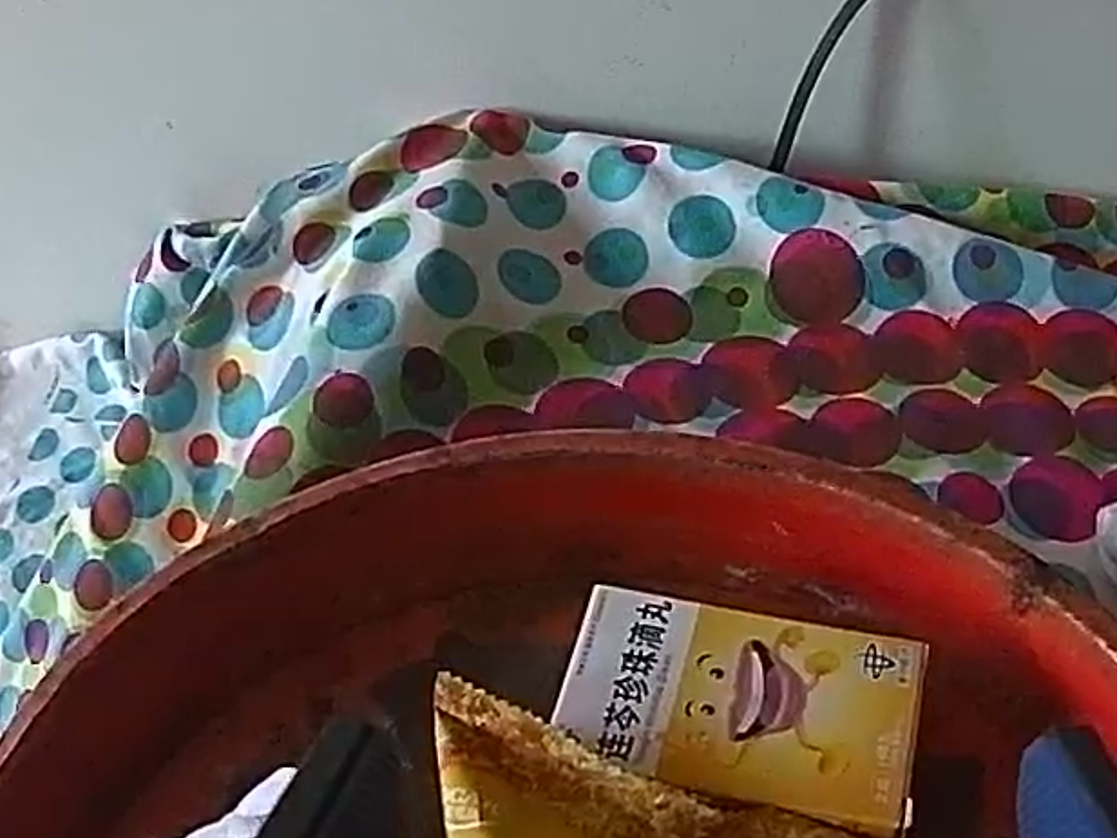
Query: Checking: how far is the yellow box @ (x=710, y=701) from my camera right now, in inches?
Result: about 10.3 in
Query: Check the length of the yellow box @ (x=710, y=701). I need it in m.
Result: about 0.085 m
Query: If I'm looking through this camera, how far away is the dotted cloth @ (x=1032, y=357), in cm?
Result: about 38.5 cm
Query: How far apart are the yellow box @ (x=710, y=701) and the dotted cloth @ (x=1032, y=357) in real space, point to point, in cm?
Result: about 19.3 cm
